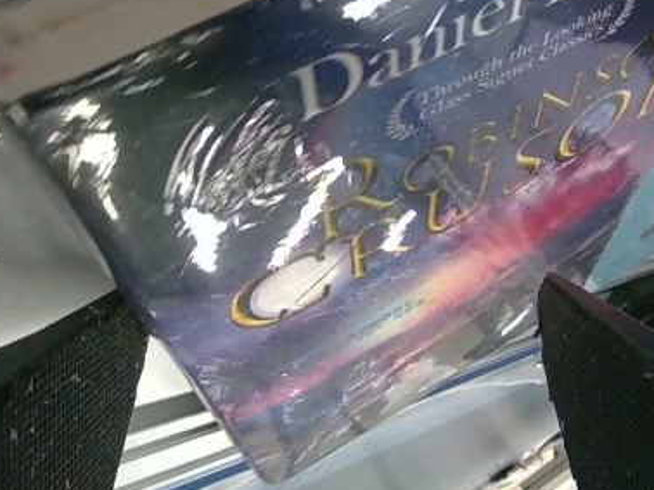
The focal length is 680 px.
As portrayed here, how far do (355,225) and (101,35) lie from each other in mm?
65

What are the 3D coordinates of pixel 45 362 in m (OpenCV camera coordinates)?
(-0.041, 0.017, 0.100)

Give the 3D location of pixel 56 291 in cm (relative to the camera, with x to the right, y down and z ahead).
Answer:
(-5.3, 0.9, 13.6)

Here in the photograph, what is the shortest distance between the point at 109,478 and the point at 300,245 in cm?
5.4

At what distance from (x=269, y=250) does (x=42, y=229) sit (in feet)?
0.130

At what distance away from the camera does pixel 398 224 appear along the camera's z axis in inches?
5.49

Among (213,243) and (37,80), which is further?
(213,243)

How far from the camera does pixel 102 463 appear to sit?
0.402 ft

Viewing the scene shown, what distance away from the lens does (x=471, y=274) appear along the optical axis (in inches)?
7.21

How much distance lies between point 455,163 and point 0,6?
8.3 cm

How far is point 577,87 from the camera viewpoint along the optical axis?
0.433 ft

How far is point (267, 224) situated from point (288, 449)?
5.20 inches

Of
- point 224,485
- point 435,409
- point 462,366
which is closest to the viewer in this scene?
point 462,366

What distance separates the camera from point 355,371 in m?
0.198

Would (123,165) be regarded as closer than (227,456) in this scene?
Yes

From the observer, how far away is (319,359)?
0.176 m

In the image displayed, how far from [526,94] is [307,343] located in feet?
0.254

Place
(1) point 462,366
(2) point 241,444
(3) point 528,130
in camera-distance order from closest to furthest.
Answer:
(3) point 528,130 < (2) point 241,444 < (1) point 462,366

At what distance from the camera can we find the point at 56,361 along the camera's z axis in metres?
0.103

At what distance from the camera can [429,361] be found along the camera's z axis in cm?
22.9

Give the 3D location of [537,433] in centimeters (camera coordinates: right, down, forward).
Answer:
(24.2, 21.6, 78.5)

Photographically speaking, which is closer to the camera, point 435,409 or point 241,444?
point 241,444

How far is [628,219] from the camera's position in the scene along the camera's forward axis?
0.263 m
